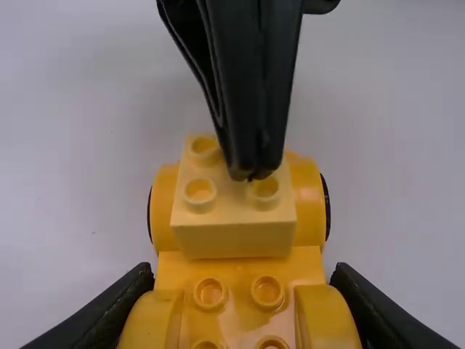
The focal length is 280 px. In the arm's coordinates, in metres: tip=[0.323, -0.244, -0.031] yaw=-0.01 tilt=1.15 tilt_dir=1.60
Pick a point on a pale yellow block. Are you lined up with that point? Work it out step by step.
Pale yellow block: pixel (232, 237)
Going straight down, the gripper lands at: (240, 280)
Error right in the picture ≈ 0.001 m
Error up in the picture ≈ 0.002 m
Picture right, in the arm's axes = (cos(yaw), sin(yaw)) = (cos(-0.01), sin(-0.01)) = (1.000, -0.010)
Picture up, in the arm's axes = (-sin(yaw), cos(yaw)) = (0.010, 1.000)
Move = error right * picture right + error up * picture up = 0.001 * (1.000, -0.010) + 0.002 * (0.010, 1.000) = (0.001, 0.002) m
Target = tip + move = (0.323, -0.244) + (0.001, 0.002) = (0.324, -0.242) m
Distance to move = sqrt(0.001^2 + 0.002^2) = 0.002 m
Lined up (within 0.02 m)? 0.002 < 0.02, so yes
